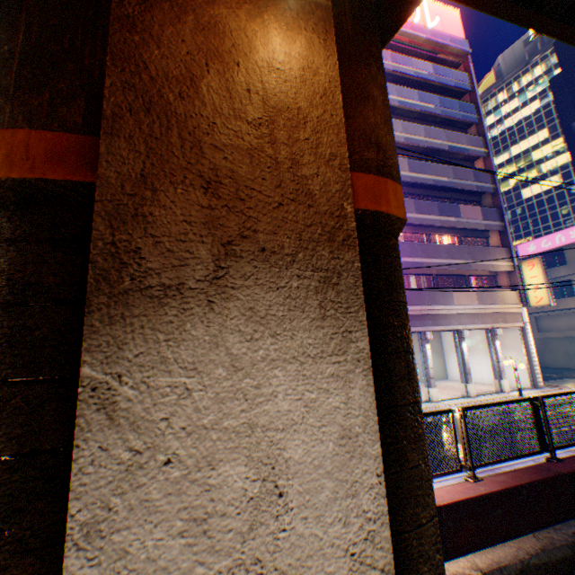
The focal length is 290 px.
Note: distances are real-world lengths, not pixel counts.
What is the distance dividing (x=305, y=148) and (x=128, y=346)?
1606 mm

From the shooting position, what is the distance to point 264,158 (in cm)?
183

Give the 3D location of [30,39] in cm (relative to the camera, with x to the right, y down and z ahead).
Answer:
(-171, -164, 191)

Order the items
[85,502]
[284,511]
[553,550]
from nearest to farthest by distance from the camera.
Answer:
[85,502] → [284,511] → [553,550]

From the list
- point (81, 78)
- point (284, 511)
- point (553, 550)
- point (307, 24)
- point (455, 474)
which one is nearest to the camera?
point (284, 511)

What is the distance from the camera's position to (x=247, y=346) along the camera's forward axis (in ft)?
5.08

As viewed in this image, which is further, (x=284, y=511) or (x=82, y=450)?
(x=284, y=511)

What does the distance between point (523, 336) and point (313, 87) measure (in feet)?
82.9

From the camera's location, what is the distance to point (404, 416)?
216cm

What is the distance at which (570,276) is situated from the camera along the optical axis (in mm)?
26109

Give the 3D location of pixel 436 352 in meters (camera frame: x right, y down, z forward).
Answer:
(13.88, 6.08, 26.84)

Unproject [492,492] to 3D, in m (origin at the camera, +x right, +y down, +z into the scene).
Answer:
(3.61, 3.61, 5.06)

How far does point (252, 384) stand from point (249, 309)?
40 centimetres

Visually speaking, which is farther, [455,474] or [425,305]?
[425,305]

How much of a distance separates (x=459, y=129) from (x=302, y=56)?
29604 mm

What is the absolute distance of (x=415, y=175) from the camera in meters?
20.3

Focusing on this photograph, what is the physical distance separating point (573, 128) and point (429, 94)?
46.7 m

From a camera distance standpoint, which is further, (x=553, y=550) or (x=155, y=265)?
(x=553, y=550)

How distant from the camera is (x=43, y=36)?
76.0 inches

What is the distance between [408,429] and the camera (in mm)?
2146

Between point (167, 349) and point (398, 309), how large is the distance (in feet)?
5.85

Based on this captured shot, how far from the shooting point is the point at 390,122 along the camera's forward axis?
9.21 ft

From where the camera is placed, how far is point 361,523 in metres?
1.52
